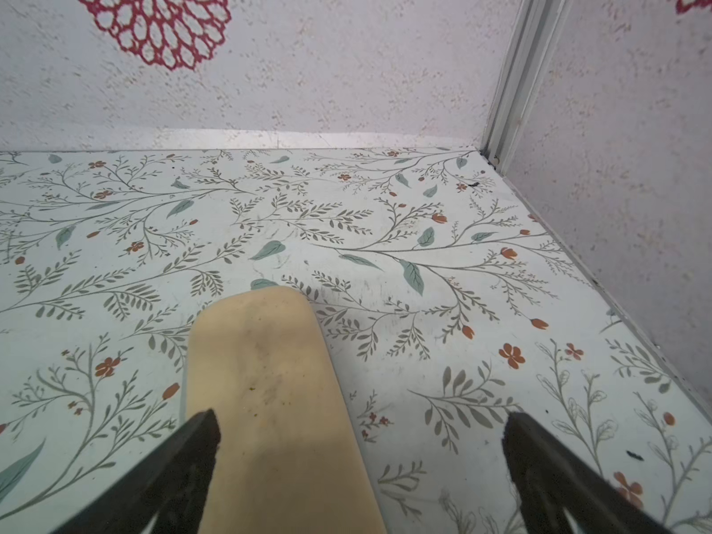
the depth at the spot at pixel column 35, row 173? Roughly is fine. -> 35 centimetres
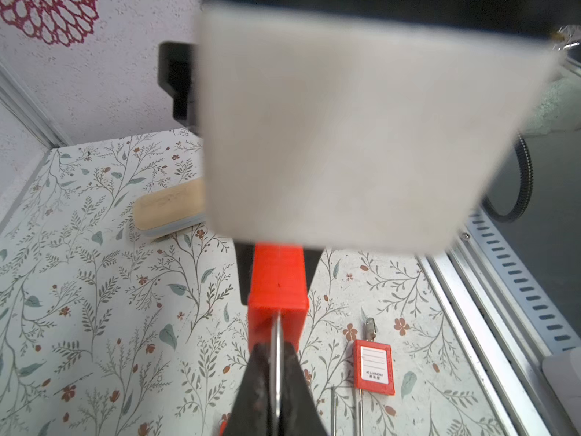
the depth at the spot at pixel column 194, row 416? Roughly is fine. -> 27 centimetres
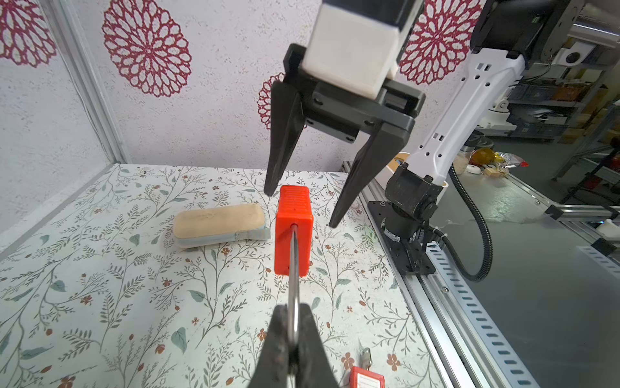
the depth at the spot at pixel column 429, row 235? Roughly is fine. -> 49 centimetres
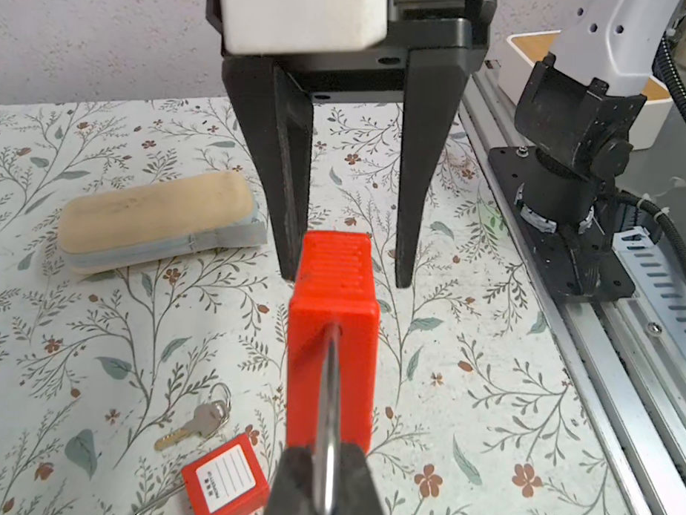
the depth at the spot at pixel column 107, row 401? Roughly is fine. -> 38 centimetres
